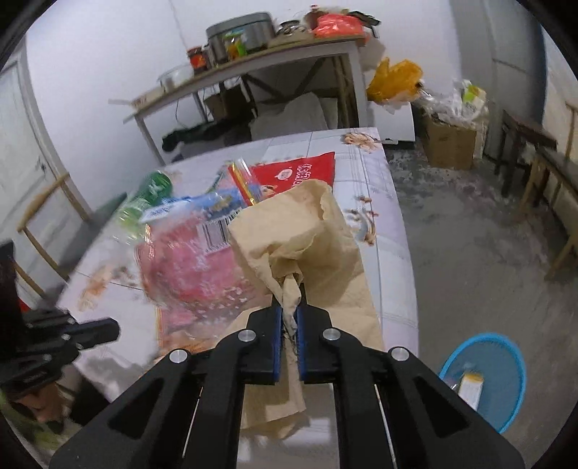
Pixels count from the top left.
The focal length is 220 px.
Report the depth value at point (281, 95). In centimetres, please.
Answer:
Maybe 145.6 centimetres.
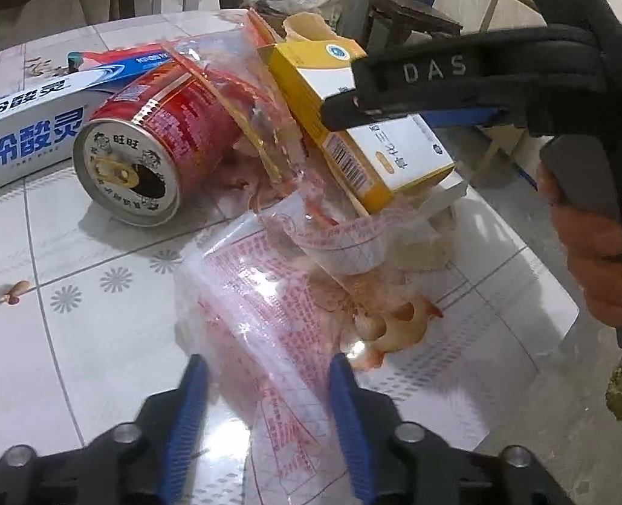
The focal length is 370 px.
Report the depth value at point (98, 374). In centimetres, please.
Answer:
Maybe 11.9 centimetres.
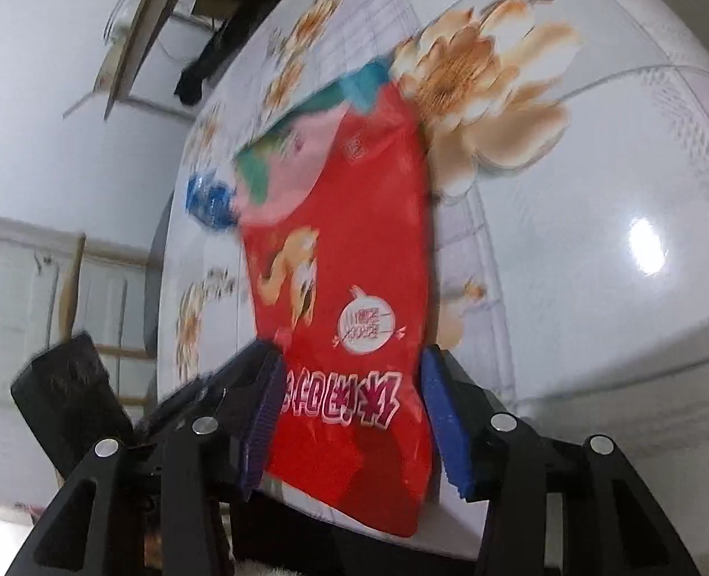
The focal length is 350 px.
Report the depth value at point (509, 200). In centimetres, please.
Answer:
Maybe 11.2 centimetres.
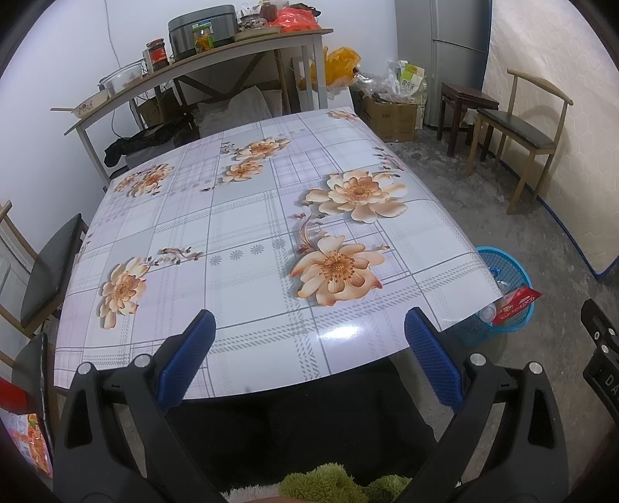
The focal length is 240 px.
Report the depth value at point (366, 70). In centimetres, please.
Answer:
Maybe 165.8 centimetres.
